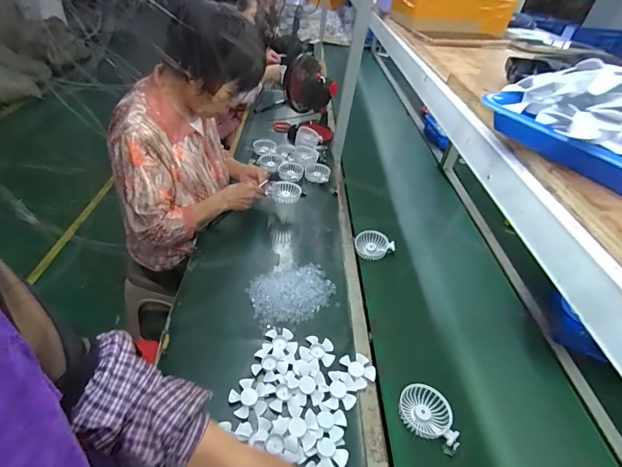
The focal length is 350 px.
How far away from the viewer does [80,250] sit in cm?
171.5

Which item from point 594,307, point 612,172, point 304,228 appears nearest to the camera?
point 594,307

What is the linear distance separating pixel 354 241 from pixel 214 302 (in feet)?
1.491

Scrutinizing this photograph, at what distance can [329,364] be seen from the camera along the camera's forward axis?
0.746 metres

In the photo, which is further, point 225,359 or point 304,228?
point 304,228

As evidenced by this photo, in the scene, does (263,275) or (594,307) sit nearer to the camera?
(594,307)

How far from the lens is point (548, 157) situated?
0.339 metres

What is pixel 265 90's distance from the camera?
2266 mm

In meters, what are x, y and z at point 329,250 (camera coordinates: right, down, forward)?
(0.052, 0.051, 1.047)

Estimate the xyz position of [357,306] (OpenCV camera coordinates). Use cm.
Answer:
(11.3, 18.2, 88.5)

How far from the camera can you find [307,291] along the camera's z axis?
87.6 cm

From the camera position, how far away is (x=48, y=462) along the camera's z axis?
0.746ft

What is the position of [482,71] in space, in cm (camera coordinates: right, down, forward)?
(28.2, -26.9, 61.1)

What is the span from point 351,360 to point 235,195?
21.38 inches

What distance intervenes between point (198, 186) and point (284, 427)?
655 millimetres

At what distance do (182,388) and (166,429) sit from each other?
55 millimetres

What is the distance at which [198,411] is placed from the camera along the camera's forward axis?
405mm

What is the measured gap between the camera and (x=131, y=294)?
1.218 metres

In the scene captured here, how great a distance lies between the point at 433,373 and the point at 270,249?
1.732 feet

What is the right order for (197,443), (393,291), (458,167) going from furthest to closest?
(458,167), (393,291), (197,443)

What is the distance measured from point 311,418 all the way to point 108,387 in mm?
402

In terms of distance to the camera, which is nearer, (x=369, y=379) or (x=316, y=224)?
(x=369, y=379)

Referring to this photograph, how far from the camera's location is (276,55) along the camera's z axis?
7.509 ft
